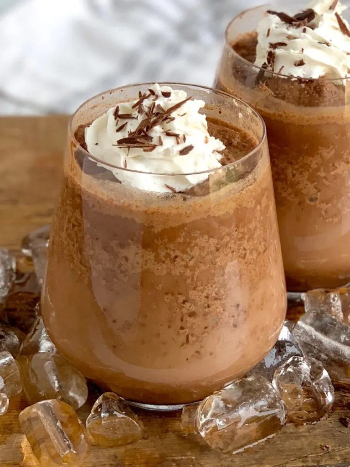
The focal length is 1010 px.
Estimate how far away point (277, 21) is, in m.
0.444
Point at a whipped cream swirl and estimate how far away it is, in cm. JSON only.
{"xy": [156, 141], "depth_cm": 36.5}
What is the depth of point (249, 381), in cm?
41.0
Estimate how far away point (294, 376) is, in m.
0.418
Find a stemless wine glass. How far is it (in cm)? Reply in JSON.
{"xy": [166, 266], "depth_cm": 36.6}
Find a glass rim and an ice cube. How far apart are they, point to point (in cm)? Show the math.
Glass rim: at (167, 83), depth ≈ 41.1 cm
Ice cube: at (241, 414), depth ≈ 39.7 cm
Difference in the image plane ≈ 13.5 cm
Depth difference = 41.1 - 39.7 = 1.4 cm
Straight-line distance = √(difference in the image plane² + depth difference²) = √(13.5² + 1.4²) = 13.6 cm
